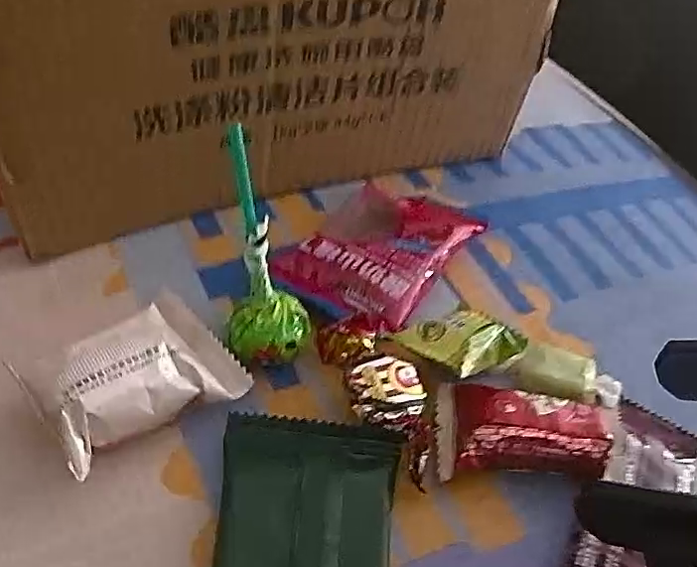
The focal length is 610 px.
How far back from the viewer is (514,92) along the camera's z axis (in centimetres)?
27.1

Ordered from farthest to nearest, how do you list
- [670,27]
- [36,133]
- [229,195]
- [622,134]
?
[670,27] → [622,134] → [229,195] → [36,133]

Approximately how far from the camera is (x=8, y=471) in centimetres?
16.3

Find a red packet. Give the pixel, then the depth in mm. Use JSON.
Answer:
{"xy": [521, 442], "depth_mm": 171}

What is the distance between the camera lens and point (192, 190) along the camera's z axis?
0.238m

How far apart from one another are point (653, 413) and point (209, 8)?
0.665 feet

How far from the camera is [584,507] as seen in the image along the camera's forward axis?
0.427ft

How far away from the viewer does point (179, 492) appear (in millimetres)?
165

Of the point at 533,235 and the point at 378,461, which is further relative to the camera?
the point at 533,235

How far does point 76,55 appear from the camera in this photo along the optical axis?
17.2cm

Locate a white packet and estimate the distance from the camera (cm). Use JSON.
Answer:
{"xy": [129, 387], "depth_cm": 16.1}

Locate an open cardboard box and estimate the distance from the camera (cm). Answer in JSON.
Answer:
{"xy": [243, 55], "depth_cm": 20.2}

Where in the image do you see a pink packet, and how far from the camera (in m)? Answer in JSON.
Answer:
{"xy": [377, 253], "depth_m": 0.220}

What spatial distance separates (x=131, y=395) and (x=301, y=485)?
0.054 m

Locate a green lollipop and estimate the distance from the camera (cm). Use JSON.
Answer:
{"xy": [268, 323], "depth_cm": 18.7}

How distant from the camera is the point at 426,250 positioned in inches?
8.78

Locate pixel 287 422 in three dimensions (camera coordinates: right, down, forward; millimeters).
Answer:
(-18, 41, 176)

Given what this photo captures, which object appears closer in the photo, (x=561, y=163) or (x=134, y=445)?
(x=134, y=445)

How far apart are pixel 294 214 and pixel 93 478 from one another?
0.447 ft

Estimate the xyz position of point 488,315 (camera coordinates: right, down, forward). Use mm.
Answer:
(53, 11, 229)

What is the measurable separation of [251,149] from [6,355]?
0.121m

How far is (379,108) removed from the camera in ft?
0.810
